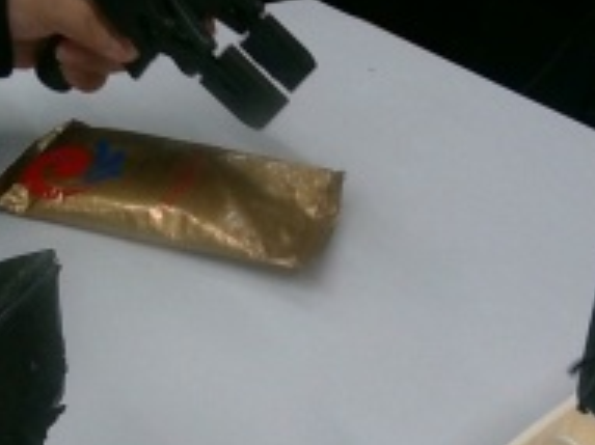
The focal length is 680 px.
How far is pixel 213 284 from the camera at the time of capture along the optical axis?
0.36 meters

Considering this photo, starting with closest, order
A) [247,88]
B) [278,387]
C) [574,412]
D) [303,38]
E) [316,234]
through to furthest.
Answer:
[574,412], [278,387], [247,88], [316,234], [303,38]

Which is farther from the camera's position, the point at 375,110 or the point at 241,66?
the point at 375,110

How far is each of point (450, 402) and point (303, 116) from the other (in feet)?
0.93

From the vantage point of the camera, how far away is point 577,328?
1.179 feet

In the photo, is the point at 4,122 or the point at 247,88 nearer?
the point at 247,88

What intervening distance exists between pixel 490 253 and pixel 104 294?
0.730 ft

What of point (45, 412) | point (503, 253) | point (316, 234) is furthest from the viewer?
point (503, 253)

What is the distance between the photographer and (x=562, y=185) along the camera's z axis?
1.580 feet

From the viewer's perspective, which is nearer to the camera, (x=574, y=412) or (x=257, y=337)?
(x=574, y=412)

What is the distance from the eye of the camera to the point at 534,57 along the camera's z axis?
1.64m

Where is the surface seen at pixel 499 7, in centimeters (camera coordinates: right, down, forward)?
(43.7, -46.5, 152.8)

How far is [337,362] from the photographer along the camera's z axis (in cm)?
32.0

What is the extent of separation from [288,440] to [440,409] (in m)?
0.07

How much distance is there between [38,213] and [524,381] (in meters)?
0.28

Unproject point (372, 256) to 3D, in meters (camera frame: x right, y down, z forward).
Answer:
(0.042, 0.020, 0.392)

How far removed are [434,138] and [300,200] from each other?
0.558 feet

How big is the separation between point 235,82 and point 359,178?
15.8cm

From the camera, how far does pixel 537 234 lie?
0.43 metres

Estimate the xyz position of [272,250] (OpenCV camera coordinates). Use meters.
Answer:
(-0.014, 0.015, 0.360)

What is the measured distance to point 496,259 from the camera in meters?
0.40

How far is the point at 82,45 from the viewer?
36.4 cm

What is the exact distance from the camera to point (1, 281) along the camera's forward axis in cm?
7.9
